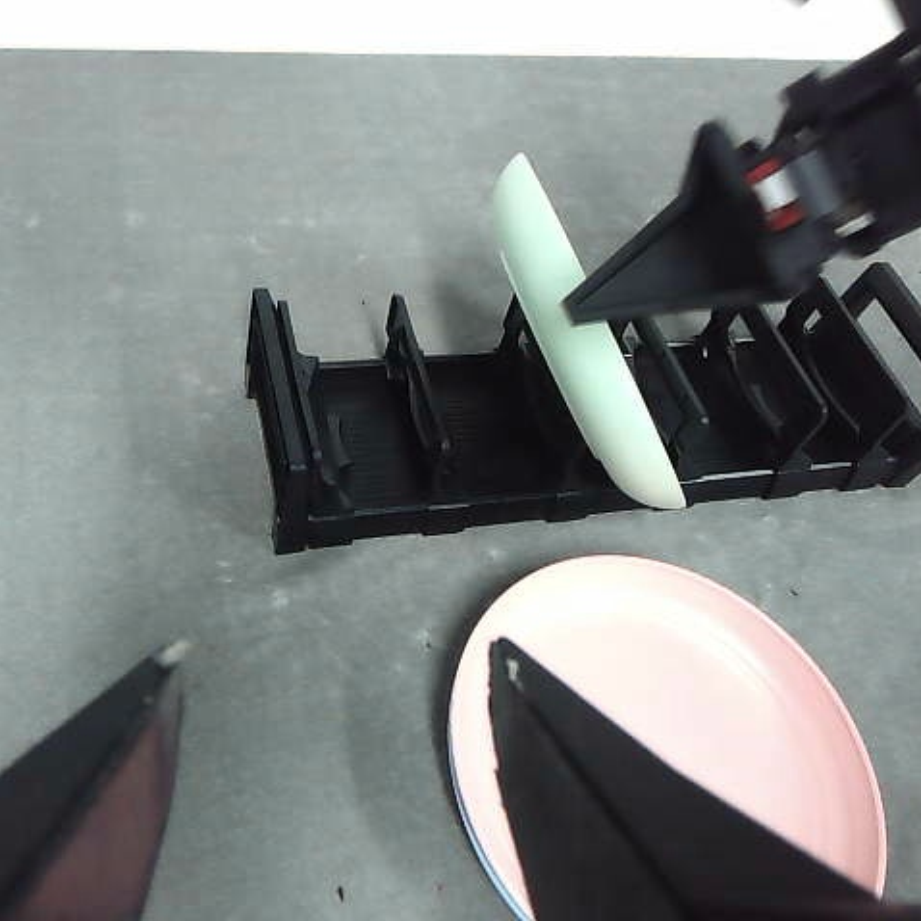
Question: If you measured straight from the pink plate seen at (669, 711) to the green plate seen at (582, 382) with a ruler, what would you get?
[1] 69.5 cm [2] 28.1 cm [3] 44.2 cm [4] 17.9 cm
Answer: 4

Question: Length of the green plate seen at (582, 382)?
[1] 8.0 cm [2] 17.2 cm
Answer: 2

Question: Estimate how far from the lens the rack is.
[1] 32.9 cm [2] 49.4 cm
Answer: 2

